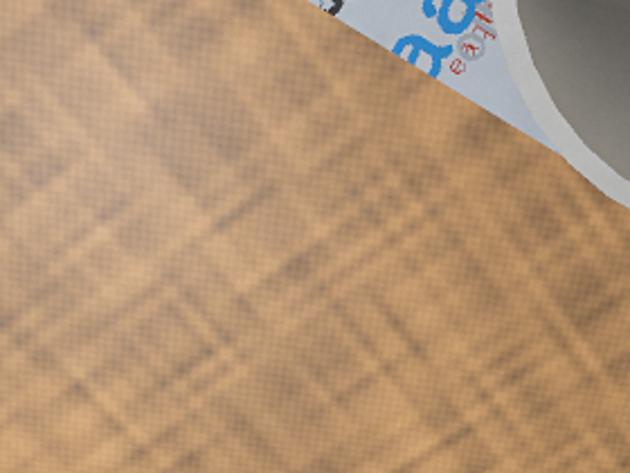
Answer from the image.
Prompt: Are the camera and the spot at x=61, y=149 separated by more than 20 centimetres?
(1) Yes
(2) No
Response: (1) Yes

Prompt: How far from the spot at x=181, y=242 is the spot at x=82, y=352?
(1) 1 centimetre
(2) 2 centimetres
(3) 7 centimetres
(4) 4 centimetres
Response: (4) 4 centimetres

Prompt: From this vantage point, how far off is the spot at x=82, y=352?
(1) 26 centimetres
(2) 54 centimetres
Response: (1) 26 centimetres

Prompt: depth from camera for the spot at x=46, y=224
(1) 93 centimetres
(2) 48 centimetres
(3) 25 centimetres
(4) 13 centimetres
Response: (3) 25 centimetres

